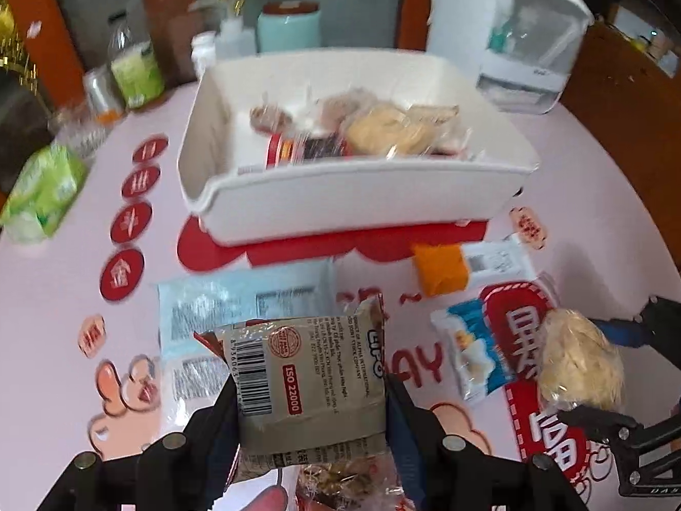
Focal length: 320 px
> To carry the pale blue packet @ column 240, row 303 over to the orange-and-white bar, should the arm head toward the right side of the frame?
Yes.
> Seen from the camera, does reaching the pale blue packet @ column 240, row 303 from its right put the hand between the orange-and-white bar and the pale blue packet @ column 240, row 303?
Yes.
> Which would a lidar pulse from the camera bounce back from later: the orange-and-white bar or the grey biscuit packet @ column 312, row 381?
The orange-and-white bar.
> Towing the orange-and-white bar and the grey biscuit packet @ column 312, row 381 away from the lens together, is the grey biscuit packet @ column 312, row 381 the trailing one?
Yes.
